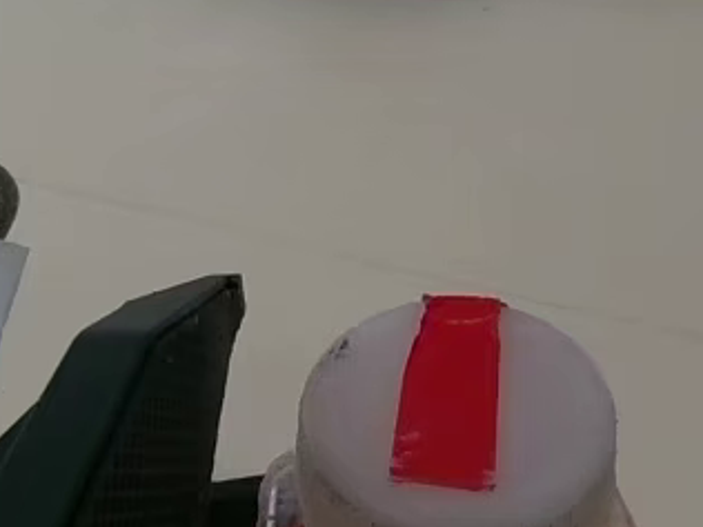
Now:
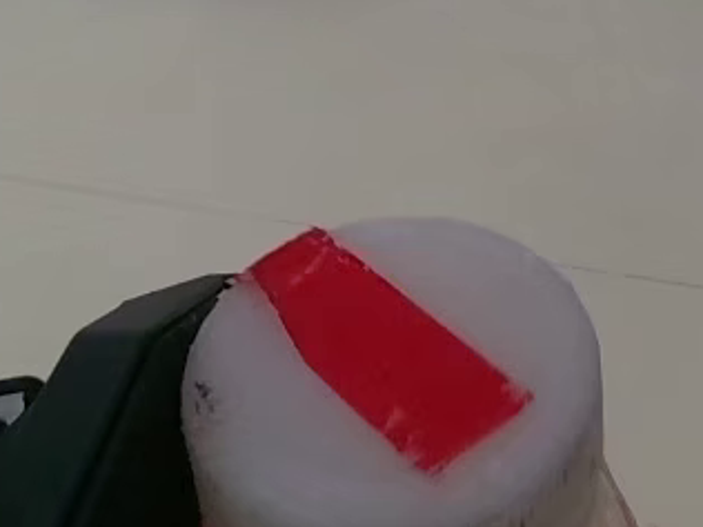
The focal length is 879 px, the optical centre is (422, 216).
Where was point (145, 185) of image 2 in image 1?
[220, 212]
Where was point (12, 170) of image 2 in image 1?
[96, 188]
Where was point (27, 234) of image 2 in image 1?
[109, 252]
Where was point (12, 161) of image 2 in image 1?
[96, 180]
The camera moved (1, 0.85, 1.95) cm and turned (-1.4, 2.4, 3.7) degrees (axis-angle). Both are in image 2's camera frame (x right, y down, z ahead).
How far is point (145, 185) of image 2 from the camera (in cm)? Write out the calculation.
Match in image 1: (220, 212)
Lens distortion: small
With the camera's turn undone = (220, 212) rotated by (1.4, -2.4, -3.7) degrees = (180, 205)
Parallax in x = 180 - 145 = 35 px
Pixels from centre = 180 - 422 = -242 px
Depth = (focal length * move right - pixels from centre * move ahead) / parallax = (879 * 1 - (-242) * 1.95) / 35 = (879 - (-471.9)) / 35 = 1350.9 / 35 = 38.6 cm
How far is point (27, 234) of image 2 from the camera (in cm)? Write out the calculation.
Match in image 1: (109, 252)
Lens distortion: small
With the camera's turn undone = (109, 252) rotated by (1.4, -2.4, -3.7) degrees = (70, 253)
Parallax in x = 70 - 27 = 43 px
Pixels from centre = 70 - 422 = -352 px
Depth = (focal length * move right - pixels from centre * move ahead) / parallax = (879 * 1 - (-352) * 1.95) / 43 = (879 - (-686.4)) / 43 = 1565.4 / 43 = 36.4 cm
